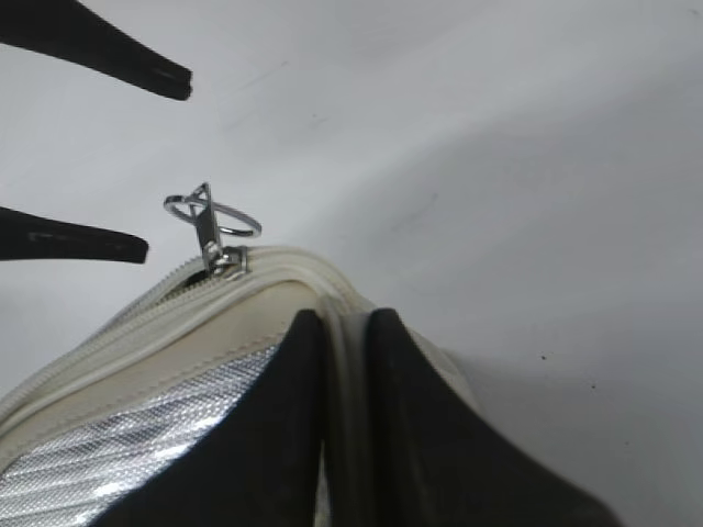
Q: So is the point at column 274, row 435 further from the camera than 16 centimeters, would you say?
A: Nope.
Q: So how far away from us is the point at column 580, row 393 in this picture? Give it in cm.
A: 20.8 centimeters.
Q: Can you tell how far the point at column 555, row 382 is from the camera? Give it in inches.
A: 8.4 inches.
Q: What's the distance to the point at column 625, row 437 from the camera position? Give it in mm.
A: 197 millimeters.
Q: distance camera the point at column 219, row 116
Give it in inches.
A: 13.6 inches.
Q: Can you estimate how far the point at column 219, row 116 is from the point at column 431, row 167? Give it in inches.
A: 6.0 inches.
